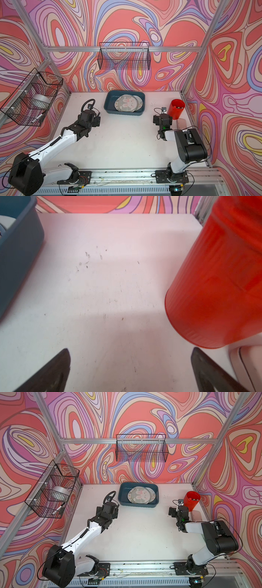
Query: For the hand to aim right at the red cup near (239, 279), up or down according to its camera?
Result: up
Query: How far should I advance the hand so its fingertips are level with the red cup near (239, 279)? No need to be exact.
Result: 17 millimetres
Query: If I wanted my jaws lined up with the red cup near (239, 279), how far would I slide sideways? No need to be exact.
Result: right: 74 millimetres
